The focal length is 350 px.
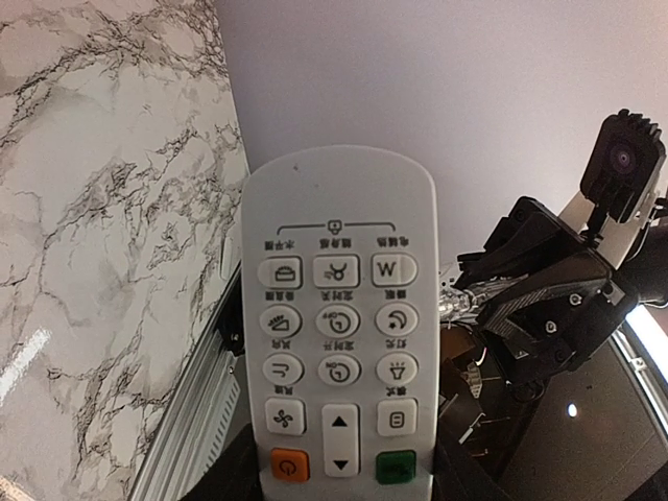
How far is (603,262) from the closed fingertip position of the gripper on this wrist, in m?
0.164

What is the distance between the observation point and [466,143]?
23.15 inches

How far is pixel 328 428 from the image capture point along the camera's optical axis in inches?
2.96

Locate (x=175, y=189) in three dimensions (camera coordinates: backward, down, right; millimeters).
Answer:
(-363, -77, -186)

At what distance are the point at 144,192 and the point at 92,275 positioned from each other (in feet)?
0.356

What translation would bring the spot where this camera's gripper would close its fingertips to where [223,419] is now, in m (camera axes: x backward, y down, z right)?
(-0.323, 0.159, -0.155)

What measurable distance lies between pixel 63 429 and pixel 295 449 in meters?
0.223

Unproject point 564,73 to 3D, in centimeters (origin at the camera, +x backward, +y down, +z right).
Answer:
(-49.3, -33.6, 40.7)

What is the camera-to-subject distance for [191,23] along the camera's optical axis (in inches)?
14.87

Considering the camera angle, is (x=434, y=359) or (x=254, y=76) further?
(x=254, y=76)

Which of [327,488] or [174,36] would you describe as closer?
[327,488]

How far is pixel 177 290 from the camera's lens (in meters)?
0.359

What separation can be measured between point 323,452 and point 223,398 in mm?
407

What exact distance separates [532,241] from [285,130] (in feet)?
1.682

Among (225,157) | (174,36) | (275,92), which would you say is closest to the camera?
(174,36)

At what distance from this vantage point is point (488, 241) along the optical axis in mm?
218

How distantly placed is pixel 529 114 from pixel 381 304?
2.093 ft

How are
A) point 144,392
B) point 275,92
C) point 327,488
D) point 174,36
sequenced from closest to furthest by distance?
point 327,488 < point 144,392 < point 174,36 < point 275,92

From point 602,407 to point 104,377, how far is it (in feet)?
10.864

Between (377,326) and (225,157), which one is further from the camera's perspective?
(225,157)

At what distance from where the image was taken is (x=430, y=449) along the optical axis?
0.245ft

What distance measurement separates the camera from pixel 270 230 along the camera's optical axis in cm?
7.8

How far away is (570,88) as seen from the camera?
0.505 meters

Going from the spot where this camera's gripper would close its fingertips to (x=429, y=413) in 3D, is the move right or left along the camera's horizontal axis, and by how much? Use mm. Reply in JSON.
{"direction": "right", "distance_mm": 20}

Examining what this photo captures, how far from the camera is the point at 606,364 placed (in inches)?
87.93

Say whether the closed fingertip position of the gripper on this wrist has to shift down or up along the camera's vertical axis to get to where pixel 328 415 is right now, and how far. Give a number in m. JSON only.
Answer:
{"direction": "up", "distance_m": 0.017}

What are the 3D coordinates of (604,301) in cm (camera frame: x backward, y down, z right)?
(-16.2, 2.5, 15.1)
